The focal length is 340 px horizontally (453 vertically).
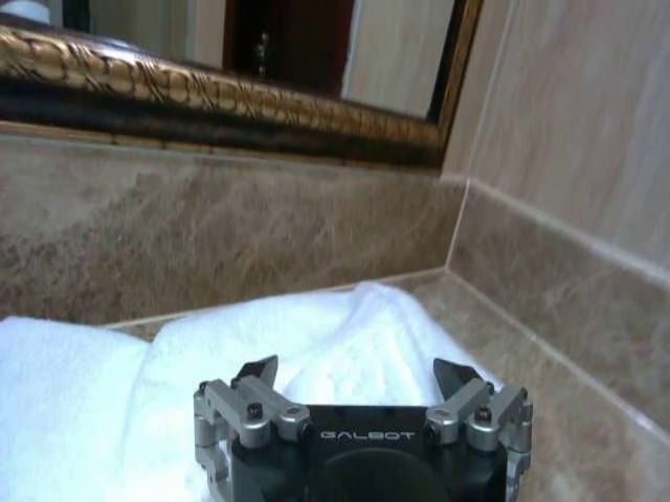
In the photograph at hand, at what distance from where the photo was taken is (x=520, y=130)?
47.7 cm

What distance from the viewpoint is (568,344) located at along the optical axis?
417 millimetres

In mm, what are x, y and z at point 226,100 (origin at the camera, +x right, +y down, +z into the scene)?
(-95, -97, 289)

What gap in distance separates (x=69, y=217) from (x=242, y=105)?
149mm

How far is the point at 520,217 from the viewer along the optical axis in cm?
46.7

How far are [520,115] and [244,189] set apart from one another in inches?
15.34

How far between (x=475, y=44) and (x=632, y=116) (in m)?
0.200

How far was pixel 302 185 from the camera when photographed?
36.7cm

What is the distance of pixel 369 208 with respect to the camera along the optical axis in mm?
428

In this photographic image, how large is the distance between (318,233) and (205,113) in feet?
0.524

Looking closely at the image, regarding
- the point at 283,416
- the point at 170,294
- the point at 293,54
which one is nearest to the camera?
the point at 283,416

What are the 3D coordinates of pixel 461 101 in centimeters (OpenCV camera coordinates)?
(17.8, -16.5, 49.4)

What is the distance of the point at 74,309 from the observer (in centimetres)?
28.1

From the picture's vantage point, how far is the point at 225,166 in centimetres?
31.6

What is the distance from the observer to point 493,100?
1.664ft

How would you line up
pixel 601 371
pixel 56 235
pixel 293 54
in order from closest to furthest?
pixel 56 235 → pixel 601 371 → pixel 293 54

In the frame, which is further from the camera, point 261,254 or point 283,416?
point 261,254

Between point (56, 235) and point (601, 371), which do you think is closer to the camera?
point (56, 235)

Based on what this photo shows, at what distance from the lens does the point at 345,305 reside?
1.020 feet

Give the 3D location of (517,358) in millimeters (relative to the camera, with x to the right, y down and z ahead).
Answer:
(212, 93, 401)

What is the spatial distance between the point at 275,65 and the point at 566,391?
3.386 ft

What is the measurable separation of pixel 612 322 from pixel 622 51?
0.233 metres

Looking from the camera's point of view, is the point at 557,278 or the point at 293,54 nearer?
the point at 557,278
